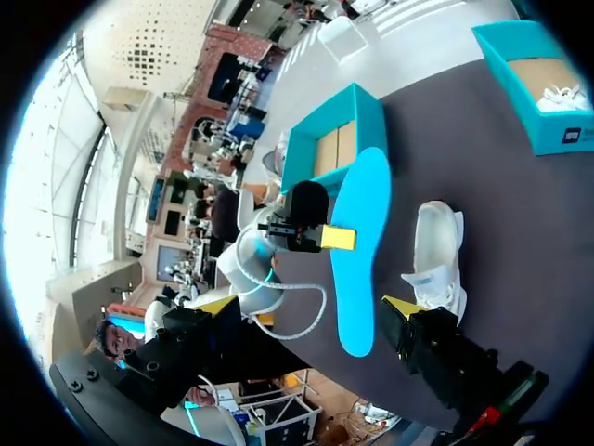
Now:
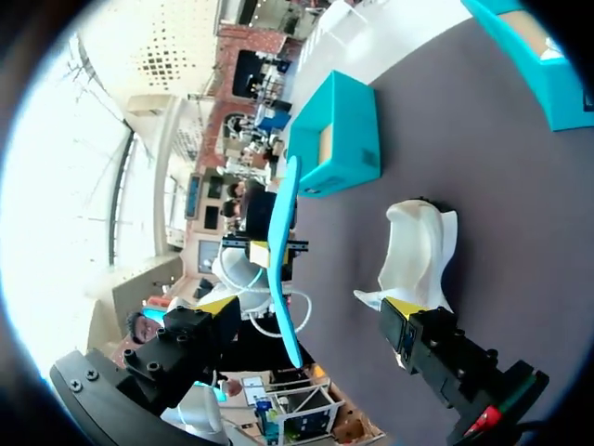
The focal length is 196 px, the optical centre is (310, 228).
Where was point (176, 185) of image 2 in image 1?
[139, 186]
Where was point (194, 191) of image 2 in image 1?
[157, 194]
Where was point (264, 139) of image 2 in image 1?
[233, 146]
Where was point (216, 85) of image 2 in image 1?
[195, 85]
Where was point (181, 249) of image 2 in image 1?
[140, 254]
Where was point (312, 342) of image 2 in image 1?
[307, 349]
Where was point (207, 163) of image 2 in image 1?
[173, 167]
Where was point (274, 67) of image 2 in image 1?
[252, 74]
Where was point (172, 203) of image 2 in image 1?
[133, 205]
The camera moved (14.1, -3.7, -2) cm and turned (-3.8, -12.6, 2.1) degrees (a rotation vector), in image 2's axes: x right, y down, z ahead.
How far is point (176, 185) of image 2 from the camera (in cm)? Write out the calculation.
Match in image 1: (139, 186)
Lens distortion: too large to triangulate
Depth by eye ~ 587.7 cm
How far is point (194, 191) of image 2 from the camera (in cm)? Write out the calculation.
Match in image 1: (157, 194)
Lens distortion: too large to triangulate
Depth by eye ~ 592.1 cm
